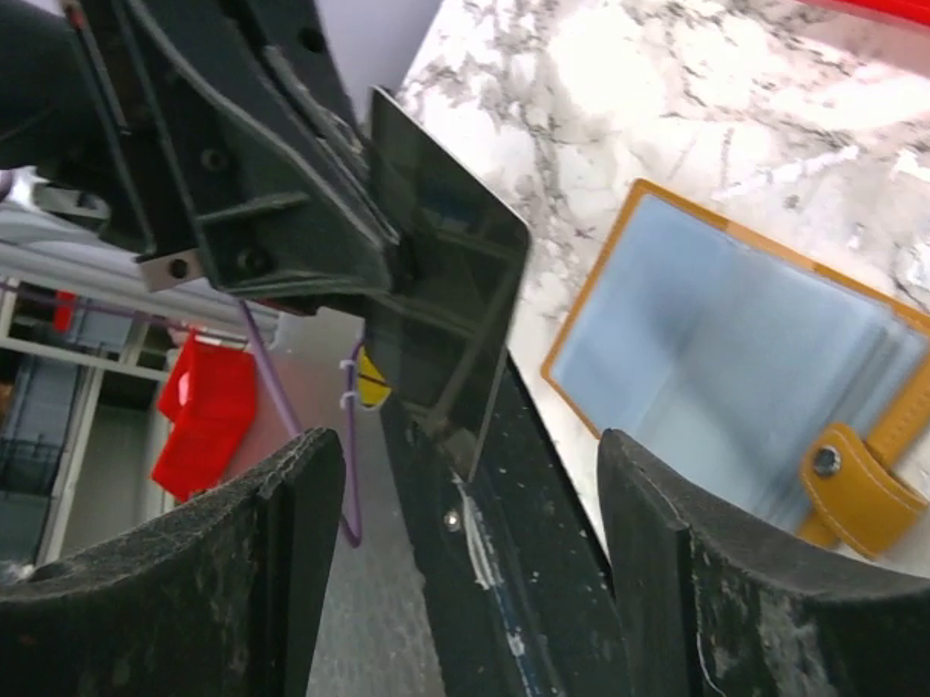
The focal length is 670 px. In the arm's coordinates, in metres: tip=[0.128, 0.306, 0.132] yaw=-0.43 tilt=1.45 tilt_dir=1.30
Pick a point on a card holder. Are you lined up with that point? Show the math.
Card holder: at (772, 376)
Going straight down, the gripper lands at: (782, 520)
Offset right in the picture ≈ 0.011 m
Offset up in the picture ≈ 0.045 m
Picture right, in the arm's axes = (cos(yaw), sin(yaw)) = (cos(-0.43), sin(-0.43)) = (0.909, -0.417)
Picture up, in the arm's axes = (-sin(yaw), cos(yaw)) = (0.417, 0.909)
Move = offset right × picture right + offset up × picture up = 0.011 × (0.909, -0.417) + 0.045 × (0.417, 0.909) = (0.029, 0.036) m
Target = tip + move = (0.128, 0.306) + (0.029, 0.036) = (0.157, 0.342) m
Distance to move = √(0.029² + 0.036²) = 0.046 m
Lined up (within 0.02 m)? 0.046 ≥ 0.02, so no
